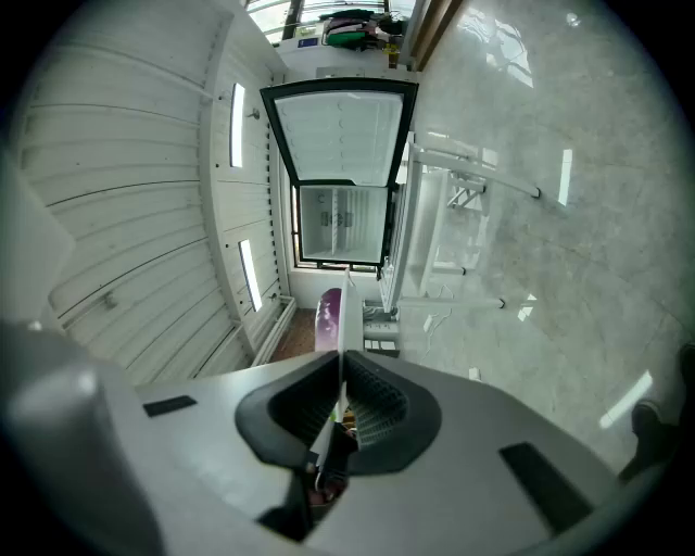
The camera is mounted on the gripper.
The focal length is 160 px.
* **more distant of the spot at pixel (392, 354) / the spot at pixel (300, 419):** the spot at pixel (392, 354)
* **measured depth of the spot at pixel (409, 312):** 2.60m
* **spatial distance the spot at pixel (232, 365) to the spot at pixel (450, 213):** 3.91m
* **the spot at pixel (450, 213) depth value:** 1.51m
* **the spot at pixel (497, 275) or the spot at pixel (227, 318) in front:** the spot at pixel (497, 275)
* **camera depth of the spot at pixel (232, 365):** 2.33m
